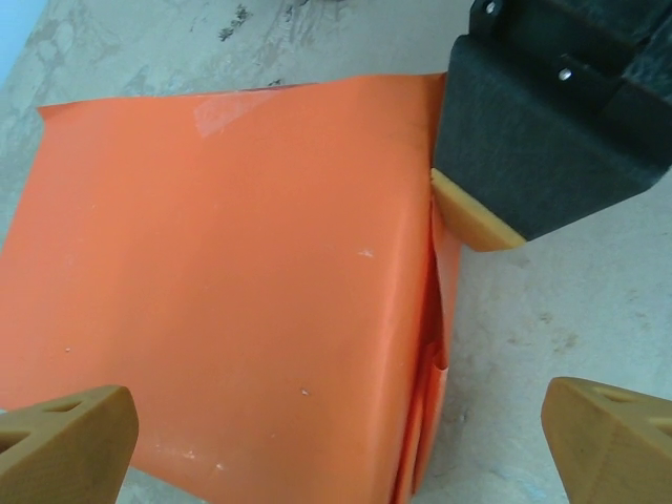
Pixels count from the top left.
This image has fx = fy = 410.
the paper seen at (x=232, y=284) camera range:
14 cm
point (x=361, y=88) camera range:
14 cm
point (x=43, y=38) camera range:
40 cm
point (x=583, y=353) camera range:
16 cm
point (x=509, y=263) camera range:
18 cm
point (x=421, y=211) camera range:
13 cm
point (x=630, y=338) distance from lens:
15 cm
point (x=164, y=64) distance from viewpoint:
31 cm
